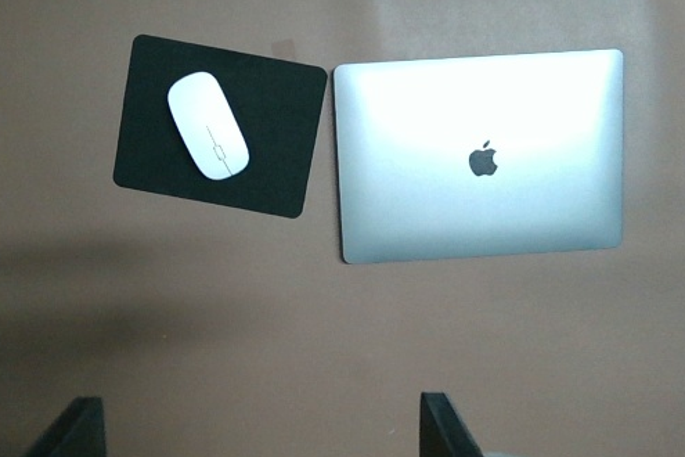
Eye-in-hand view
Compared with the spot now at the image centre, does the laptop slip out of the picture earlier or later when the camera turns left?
Earlier

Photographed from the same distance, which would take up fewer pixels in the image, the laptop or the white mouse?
The white mouse

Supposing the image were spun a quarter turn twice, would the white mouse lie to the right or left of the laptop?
Right

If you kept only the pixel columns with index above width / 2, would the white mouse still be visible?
No

